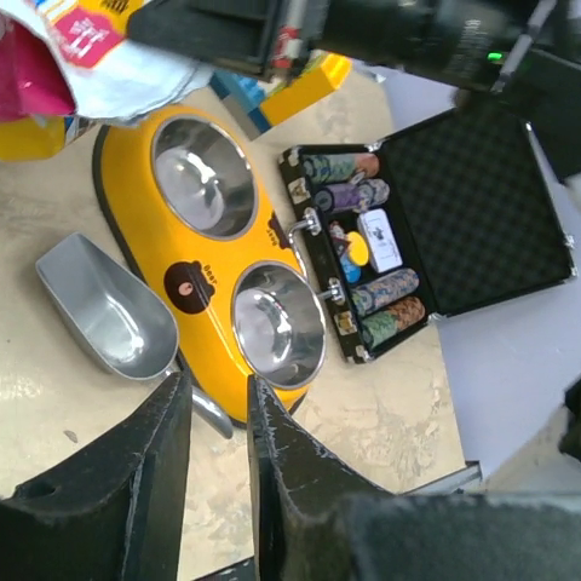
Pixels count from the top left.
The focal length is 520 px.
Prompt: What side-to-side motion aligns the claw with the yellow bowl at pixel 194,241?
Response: 42 millimeters left, more or less.

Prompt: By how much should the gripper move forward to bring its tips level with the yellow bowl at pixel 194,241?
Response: 294 millimeters forward.

